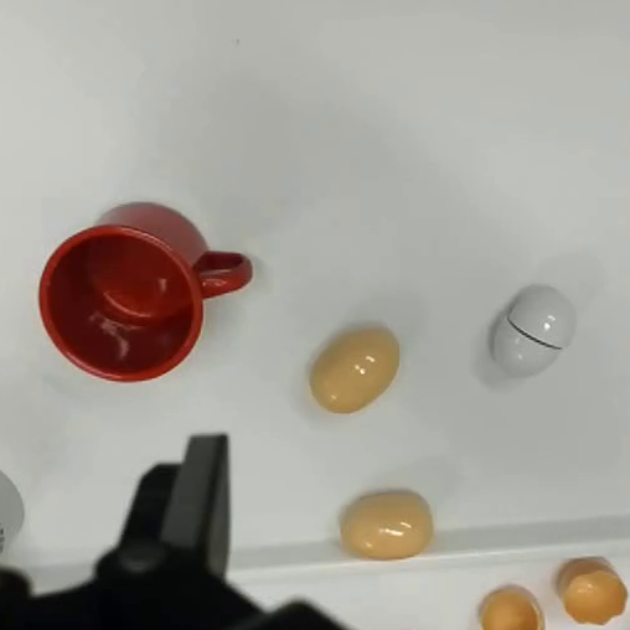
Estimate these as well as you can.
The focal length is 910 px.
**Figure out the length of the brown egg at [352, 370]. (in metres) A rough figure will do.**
about 0.06 m

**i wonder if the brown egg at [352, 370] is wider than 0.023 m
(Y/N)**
Y

